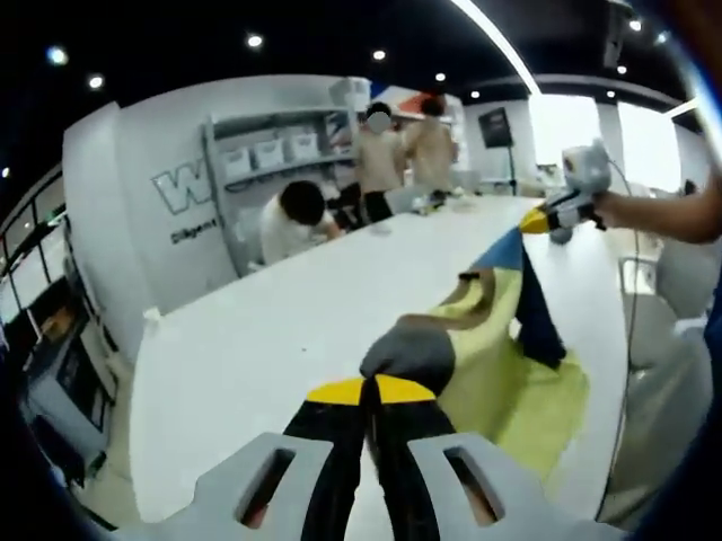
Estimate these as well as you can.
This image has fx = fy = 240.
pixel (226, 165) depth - 168.6 cm
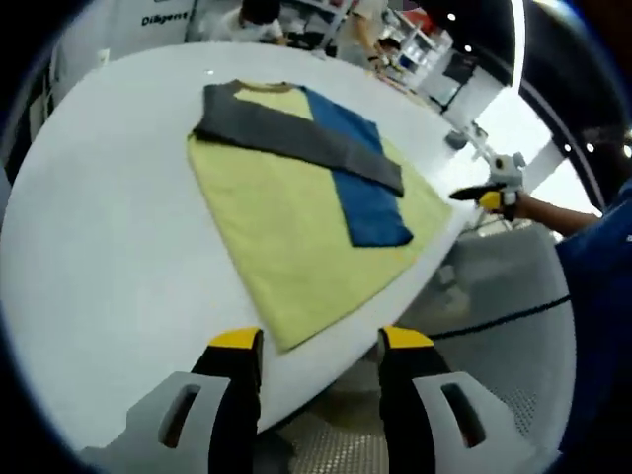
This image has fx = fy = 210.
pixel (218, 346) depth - 7.5 cm
